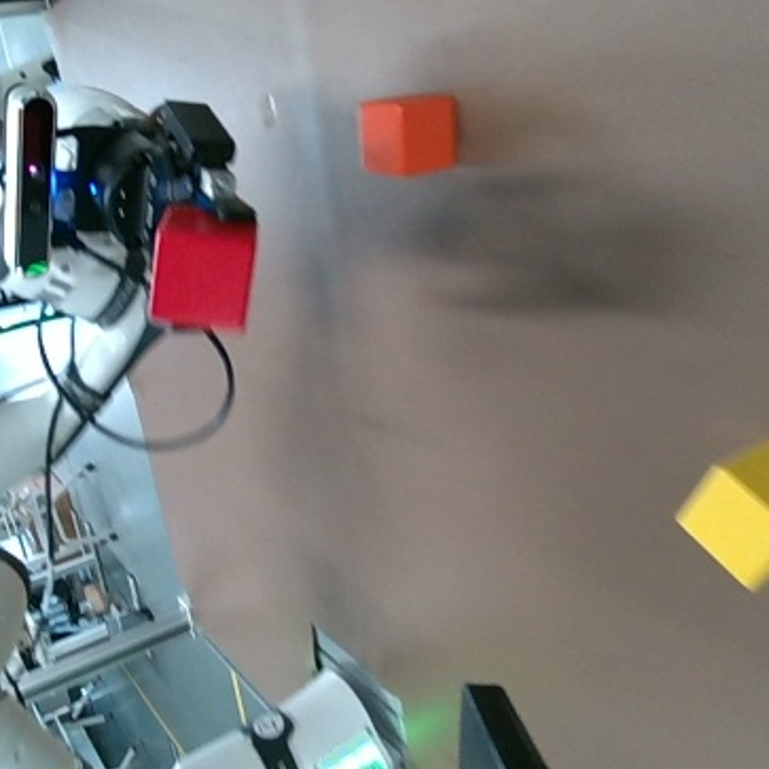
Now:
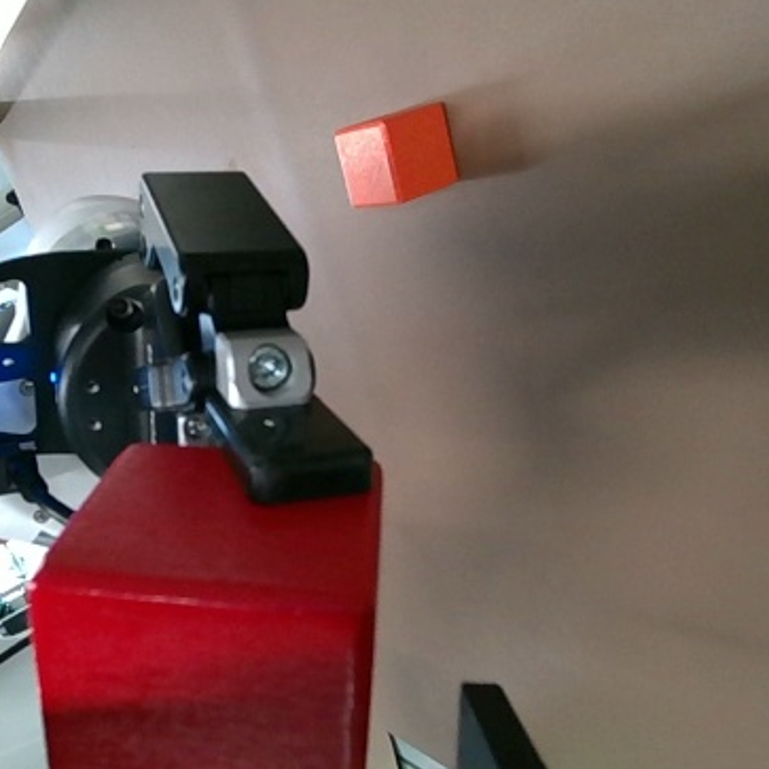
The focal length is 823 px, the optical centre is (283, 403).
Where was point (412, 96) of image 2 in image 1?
[432, 83]
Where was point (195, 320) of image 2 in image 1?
moved
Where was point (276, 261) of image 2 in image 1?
moved
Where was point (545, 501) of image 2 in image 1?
[474, 445]
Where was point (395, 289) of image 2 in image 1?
[387, 244]
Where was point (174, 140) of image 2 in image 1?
[220, 65]
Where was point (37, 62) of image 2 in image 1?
out of view
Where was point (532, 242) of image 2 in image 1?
[503, 231]
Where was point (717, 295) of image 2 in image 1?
[630, 306]
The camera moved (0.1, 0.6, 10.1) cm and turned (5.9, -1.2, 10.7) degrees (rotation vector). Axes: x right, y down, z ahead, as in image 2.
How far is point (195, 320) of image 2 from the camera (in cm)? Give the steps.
Match in image 1: it moved, so can't triangulate
Depth by eye ≈ 23.3 cm
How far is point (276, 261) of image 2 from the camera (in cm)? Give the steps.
Match in image 1: it moved, so can't triangulate
Depth by eye ≈ 22.5 cm
